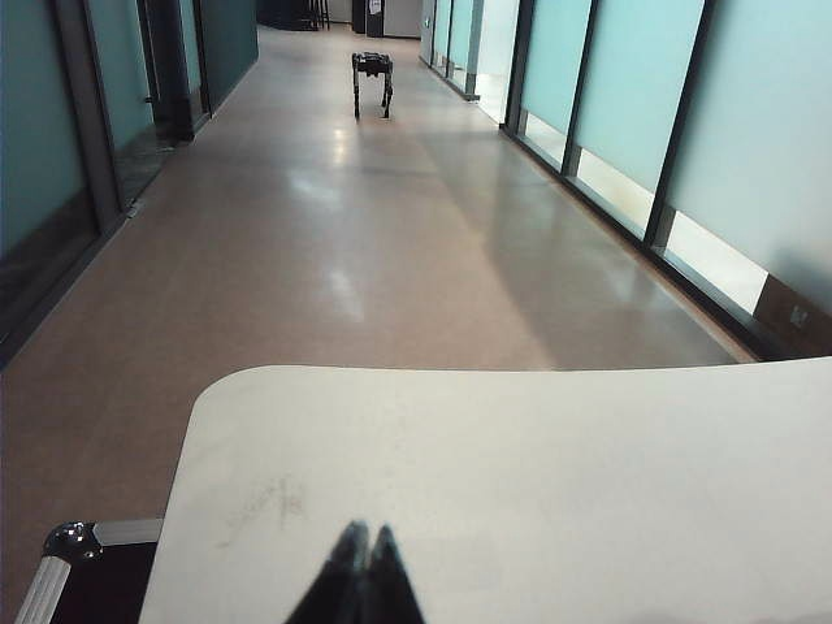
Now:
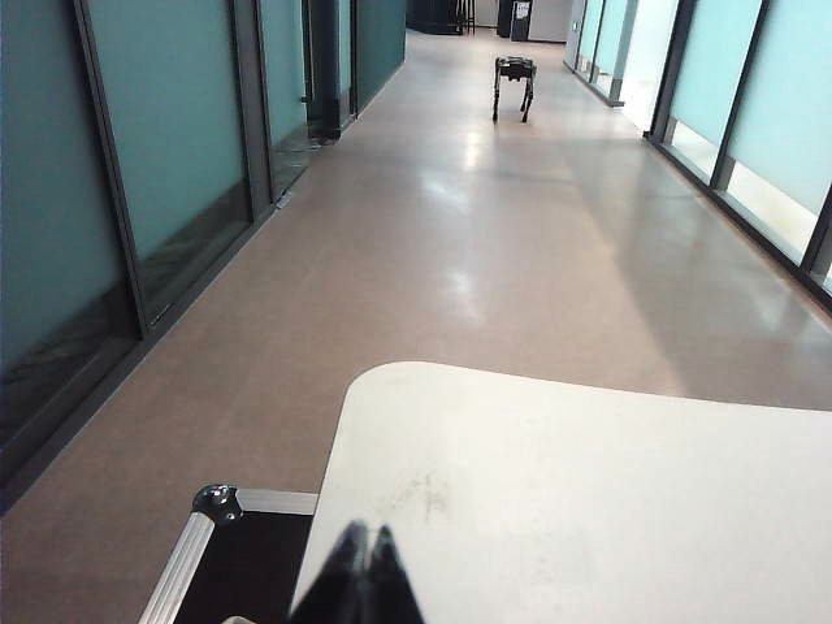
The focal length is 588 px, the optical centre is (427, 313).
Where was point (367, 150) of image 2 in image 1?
[225, 151]
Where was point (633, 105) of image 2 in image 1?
[488, 99]
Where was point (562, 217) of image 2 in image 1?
[430, 210]
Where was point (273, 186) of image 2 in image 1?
[121, 194]
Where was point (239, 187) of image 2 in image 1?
[81, 198]
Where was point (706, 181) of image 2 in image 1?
[558, 168]
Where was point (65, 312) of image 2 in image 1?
out of view
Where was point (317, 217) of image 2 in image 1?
[175, 225]
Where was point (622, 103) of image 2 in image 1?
[477, 97]
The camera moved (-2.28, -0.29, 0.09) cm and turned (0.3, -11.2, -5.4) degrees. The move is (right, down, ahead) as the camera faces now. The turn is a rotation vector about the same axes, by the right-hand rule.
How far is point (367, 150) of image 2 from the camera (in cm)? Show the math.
Same point in image 1: (225, 151)
Lens distortion: small
Corrected for the turn = (225, 151) rotated by (-0.3, 11.2, 5.4) degrees = (362, 149)
Parallax in x = 362 − 367 = -5 px, too small to triangulate
Depth ≈ 386.9 cm
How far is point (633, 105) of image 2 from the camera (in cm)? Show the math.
Same point in image 1: (488, 99)
Lens distortion: small
Corrected for the turn = (488, 99) rotated by (-0.3, 11.2, 5.4) degrees = (629, 106)
Parallax in x = 629 − 633 = -4 px, too small to triangulate
Depth ≈ 514.6 cm
